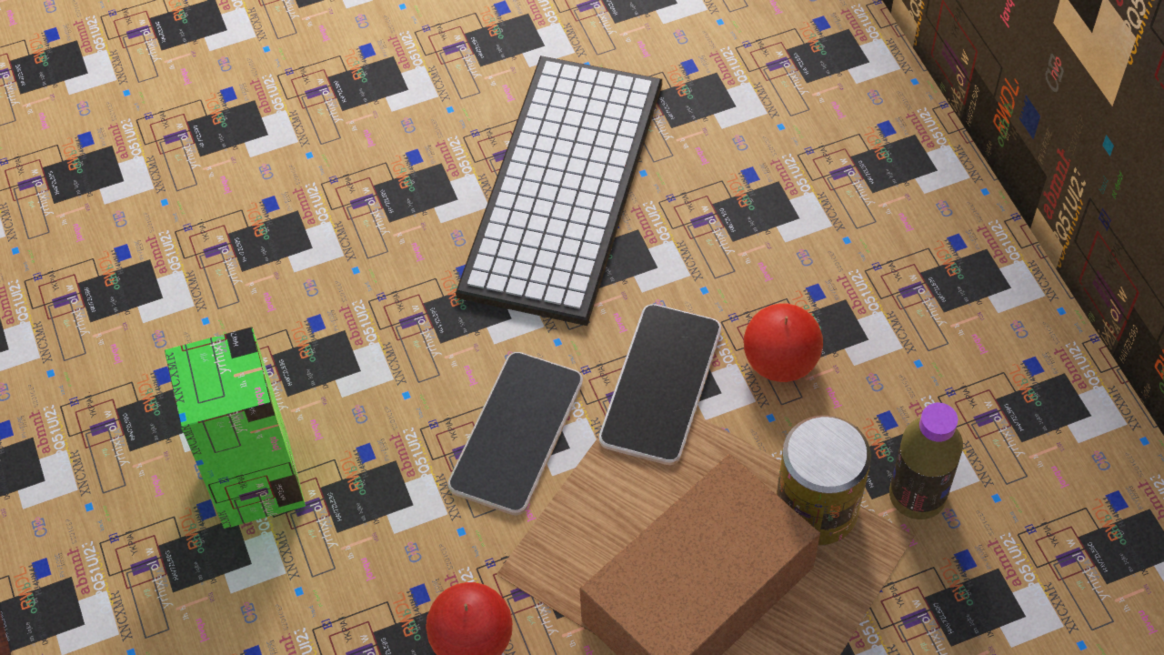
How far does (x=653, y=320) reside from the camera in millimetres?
1761

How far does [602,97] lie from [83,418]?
0.600m

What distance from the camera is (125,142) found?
190.0cm

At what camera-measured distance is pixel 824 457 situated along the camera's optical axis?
5.137ft

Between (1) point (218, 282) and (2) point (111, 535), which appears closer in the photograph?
(2) point (111, 535)

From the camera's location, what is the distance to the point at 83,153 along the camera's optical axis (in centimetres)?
189.4

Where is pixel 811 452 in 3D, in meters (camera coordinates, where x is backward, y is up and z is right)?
(-1.568, -0.105, 0.193)

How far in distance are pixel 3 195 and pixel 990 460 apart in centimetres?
99.8

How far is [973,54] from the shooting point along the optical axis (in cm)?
180.8

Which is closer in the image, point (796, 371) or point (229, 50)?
point (796, 371)

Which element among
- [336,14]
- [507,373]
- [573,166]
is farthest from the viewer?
[336,14]

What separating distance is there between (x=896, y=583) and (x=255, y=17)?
904mm

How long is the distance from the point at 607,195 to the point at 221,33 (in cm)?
46.8

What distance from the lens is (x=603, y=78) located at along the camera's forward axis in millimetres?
1908

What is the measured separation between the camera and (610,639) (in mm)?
1576

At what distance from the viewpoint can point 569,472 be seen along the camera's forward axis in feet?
5.541

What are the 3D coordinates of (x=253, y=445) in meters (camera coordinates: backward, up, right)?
(-1.563, -0.099, -0.275)
